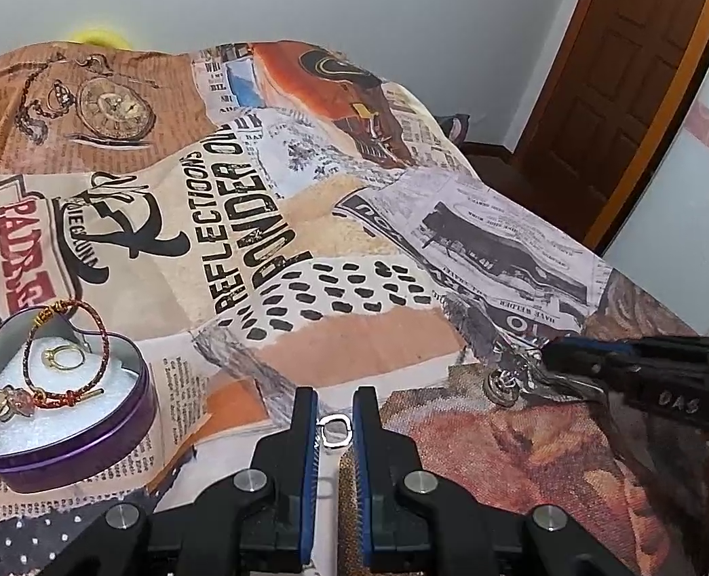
Input: Who's closer to the camera, point [526, 403] or point [304, 546]?
Output: Pretty sure it's point [304, 546].
Input: checking depth order, point [523, 288] or point [383, 104] nearer the camera?
Output: It's point [523, 288].
Input: Which is nearest the camera out of point [142, 18] and point [450, 132]?
Output: Closer: point [142, 18]
